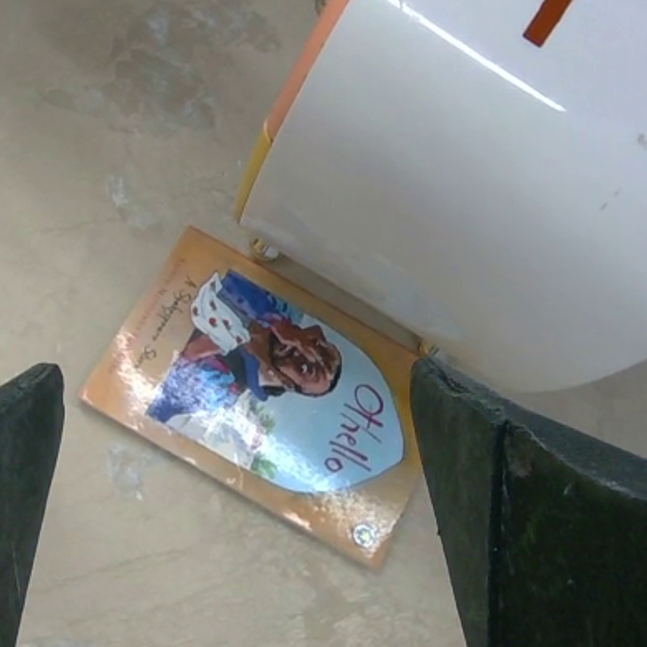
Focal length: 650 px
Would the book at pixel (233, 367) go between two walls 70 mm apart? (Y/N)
N.
